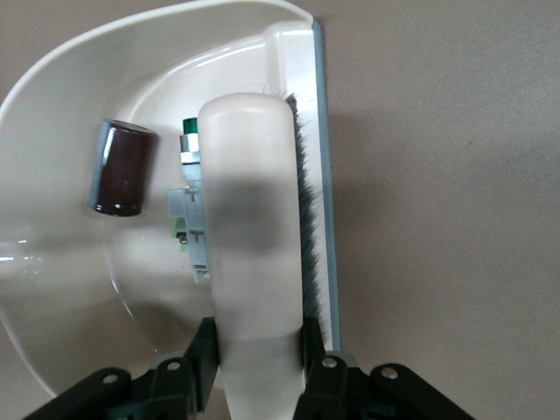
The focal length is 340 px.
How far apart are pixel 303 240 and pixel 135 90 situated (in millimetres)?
130

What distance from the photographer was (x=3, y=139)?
166 millimetres

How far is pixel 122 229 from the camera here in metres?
0.22

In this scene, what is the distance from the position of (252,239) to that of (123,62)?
120 millimetres

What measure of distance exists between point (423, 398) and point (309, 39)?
0.514ft

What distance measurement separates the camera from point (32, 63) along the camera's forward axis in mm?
228

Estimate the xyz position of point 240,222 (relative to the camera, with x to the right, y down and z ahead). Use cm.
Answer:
(-1.7, 0.4, 13.3)

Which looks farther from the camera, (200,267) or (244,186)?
(200,267)

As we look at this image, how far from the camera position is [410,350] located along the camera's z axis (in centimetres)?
18.1

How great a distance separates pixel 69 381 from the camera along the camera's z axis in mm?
188

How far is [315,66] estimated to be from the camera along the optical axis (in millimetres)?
167

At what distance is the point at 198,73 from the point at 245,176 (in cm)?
9.1

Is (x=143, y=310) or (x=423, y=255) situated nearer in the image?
(x=423, y=255)

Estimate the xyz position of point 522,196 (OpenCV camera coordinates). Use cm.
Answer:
(11.1, -0.7, 15.5)

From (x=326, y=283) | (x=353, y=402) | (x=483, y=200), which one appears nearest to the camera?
(x=353, y=402)

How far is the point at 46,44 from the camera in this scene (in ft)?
0.73

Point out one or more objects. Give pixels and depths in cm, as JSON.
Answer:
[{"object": "brush", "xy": [255, 237], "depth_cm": 13.4}]

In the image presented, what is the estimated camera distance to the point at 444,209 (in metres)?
0.17
